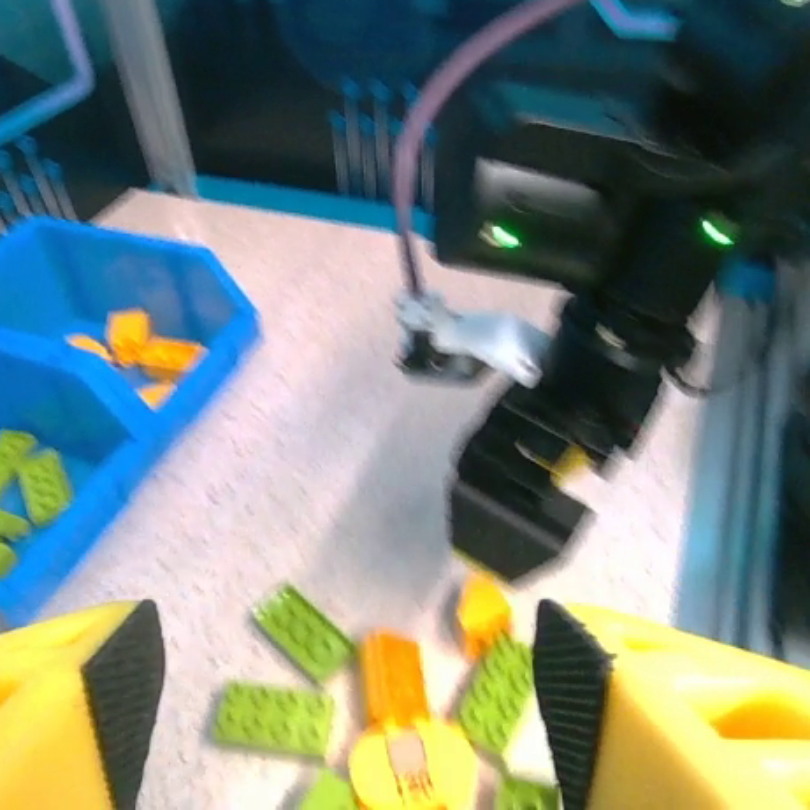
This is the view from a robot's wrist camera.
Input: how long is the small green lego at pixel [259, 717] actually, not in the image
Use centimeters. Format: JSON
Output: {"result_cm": 6.4}
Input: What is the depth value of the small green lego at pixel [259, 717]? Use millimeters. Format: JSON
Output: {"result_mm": 379}
